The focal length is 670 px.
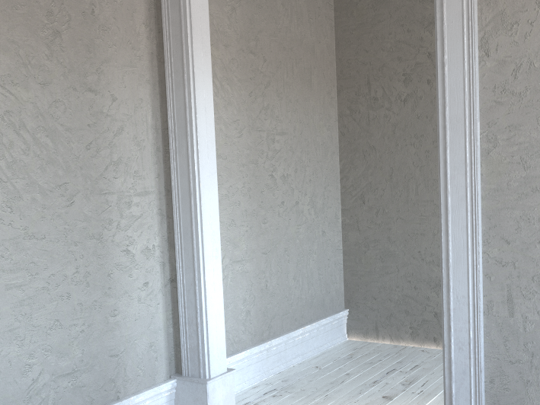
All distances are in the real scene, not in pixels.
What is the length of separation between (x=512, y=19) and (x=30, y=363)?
2.90 metres

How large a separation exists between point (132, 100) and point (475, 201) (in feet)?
6.95

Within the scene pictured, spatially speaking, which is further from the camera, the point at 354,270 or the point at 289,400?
the point at 354,270

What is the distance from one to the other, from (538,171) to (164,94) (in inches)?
91.6

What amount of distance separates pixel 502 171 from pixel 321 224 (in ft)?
9.63

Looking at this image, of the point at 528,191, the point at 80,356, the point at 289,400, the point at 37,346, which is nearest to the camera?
the point at 528,191

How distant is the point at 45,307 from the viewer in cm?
356

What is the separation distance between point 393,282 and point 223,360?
87.8 inches

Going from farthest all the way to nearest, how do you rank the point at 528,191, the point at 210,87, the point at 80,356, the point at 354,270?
the point at 354,270 → the point at 210,87 → the point at 80,356 → the point at 528,191

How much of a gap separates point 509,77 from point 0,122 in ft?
8.05

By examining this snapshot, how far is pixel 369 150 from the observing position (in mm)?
6100

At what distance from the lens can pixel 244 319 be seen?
5019 mm

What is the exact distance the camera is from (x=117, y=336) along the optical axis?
157 inches

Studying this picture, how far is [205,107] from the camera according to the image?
424 cm

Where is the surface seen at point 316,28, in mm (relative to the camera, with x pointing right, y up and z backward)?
(409, 1521, -5972)

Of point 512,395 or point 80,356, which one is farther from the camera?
point 80,356

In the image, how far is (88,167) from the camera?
383cm

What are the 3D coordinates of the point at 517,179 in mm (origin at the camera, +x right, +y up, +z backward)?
(1153, 108, -3116)

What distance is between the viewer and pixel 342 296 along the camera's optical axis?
6.30 metres

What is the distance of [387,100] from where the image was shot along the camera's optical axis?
598cm

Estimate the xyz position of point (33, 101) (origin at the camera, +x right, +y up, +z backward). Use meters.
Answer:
(-1.22, 0.52, -3.54)

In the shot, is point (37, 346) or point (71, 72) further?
point (71, 72)

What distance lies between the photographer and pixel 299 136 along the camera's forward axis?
5710 millimetres
